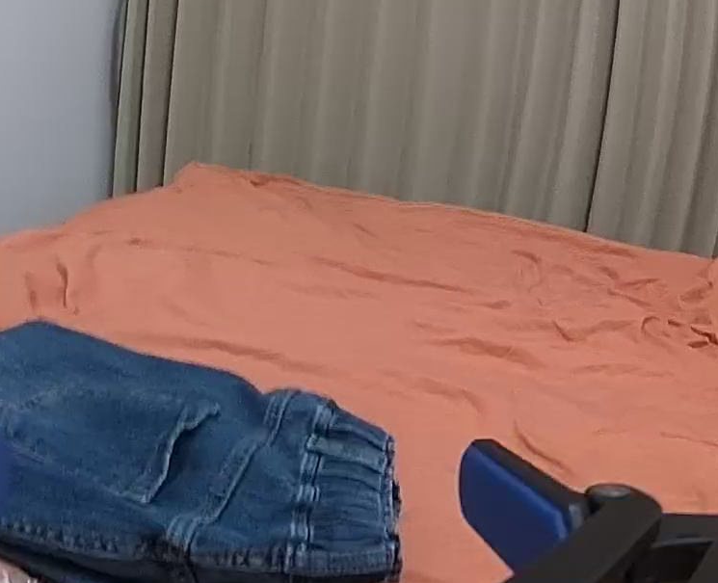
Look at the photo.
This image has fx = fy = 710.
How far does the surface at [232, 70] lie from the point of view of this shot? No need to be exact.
198 centimetres
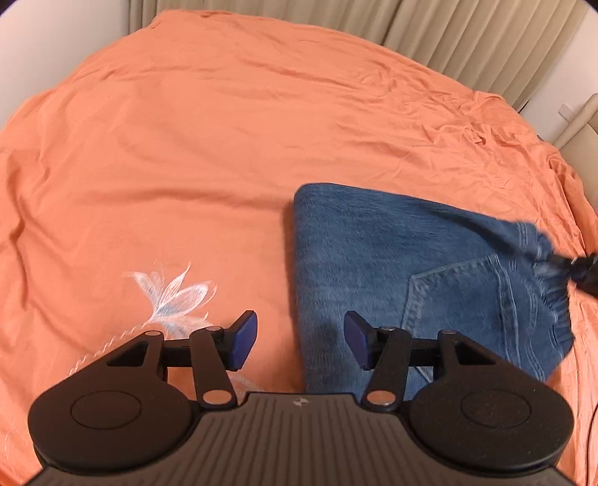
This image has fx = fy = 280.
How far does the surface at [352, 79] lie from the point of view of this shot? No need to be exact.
52 centimetres
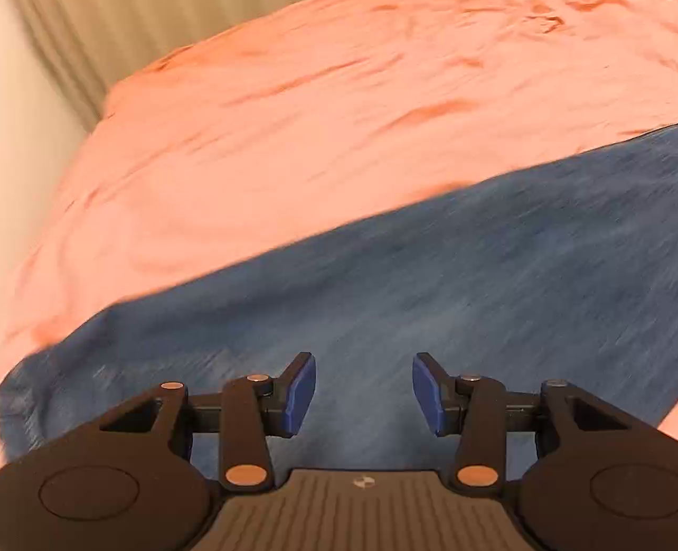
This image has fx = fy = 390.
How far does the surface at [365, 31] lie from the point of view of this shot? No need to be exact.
65 centimetres
